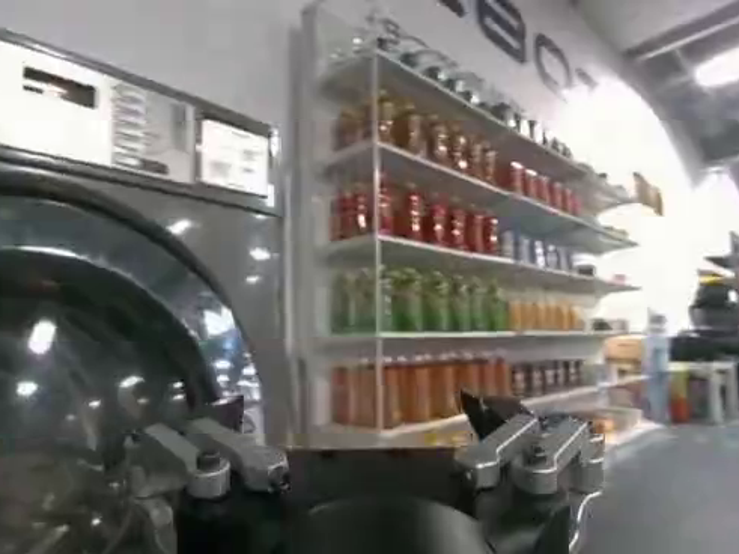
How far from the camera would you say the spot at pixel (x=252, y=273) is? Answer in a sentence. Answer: The camera is 0.67 m from the spot at pixel (x=252, y=273).
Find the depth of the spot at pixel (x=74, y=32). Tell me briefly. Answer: 1.38 m.
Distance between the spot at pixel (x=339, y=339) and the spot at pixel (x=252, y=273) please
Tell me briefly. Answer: About 1.19 m.
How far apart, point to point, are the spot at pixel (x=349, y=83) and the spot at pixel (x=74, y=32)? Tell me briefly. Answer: Roughly 0.92 m in a straight line.
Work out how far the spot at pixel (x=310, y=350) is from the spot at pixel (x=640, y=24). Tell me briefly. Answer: Looks like 4.46 m.
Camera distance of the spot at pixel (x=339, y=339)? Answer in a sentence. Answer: The depth is 1.84 m.
